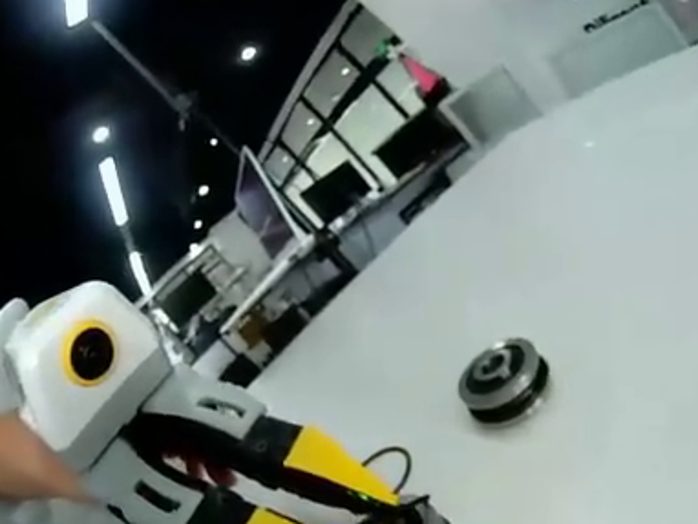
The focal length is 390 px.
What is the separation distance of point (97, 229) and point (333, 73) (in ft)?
8.97

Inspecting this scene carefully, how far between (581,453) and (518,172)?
0.56m

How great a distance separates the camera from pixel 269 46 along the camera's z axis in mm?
3151

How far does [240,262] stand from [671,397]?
4931 millimetres

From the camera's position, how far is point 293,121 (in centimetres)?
423.9

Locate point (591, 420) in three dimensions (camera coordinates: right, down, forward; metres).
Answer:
(0.095, 0.057, 0.119)

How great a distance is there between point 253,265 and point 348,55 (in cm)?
279.2

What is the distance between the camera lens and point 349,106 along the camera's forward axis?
12.219 feet

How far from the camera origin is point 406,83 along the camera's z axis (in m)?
3.23

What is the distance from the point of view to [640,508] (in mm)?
73

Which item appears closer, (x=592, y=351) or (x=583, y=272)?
(x=592, y=351)

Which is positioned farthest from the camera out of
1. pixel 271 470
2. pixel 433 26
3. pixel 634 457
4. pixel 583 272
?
pixel 433 26

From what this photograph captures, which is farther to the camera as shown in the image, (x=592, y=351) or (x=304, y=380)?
(x=304, y=380)

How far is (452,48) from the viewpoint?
216.5 centimetres

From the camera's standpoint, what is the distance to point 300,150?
448.4 centimetres

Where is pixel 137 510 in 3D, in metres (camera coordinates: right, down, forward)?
(-0.088, 0.097, 0.116)

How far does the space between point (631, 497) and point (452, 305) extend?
0.24m

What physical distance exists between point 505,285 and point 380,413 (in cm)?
13.4

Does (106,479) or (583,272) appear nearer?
(106,479)

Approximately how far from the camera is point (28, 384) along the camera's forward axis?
0.11 meters

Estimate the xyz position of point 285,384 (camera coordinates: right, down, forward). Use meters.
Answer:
(-0.081, 0.154, 0.467)

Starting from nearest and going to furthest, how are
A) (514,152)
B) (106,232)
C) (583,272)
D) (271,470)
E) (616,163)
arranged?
(271,470)
(583,272)
(616,163)
(514,152)
(106,232)

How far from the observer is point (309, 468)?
0.14 metres
